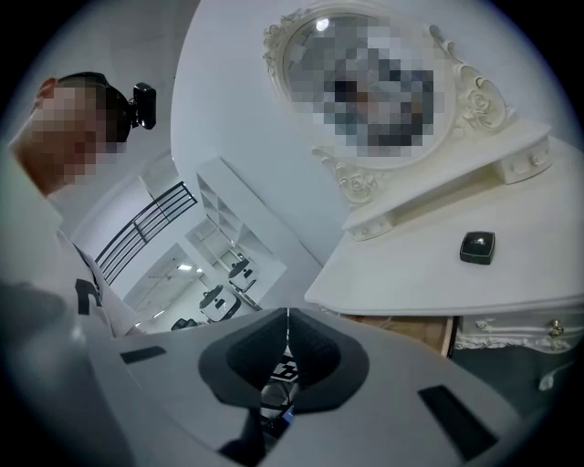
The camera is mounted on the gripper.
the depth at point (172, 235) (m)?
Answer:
It's roughly 2.397 m from the lens.
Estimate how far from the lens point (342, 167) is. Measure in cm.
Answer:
Its depth is about 48.8 cm.
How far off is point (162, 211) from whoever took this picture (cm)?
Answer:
About 251.6 cm from the camera.
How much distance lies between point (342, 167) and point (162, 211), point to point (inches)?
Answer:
Straight line: 149.5 in.
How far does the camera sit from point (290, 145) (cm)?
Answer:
Somewhere near 61.2 cm.
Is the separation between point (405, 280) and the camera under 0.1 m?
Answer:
nope
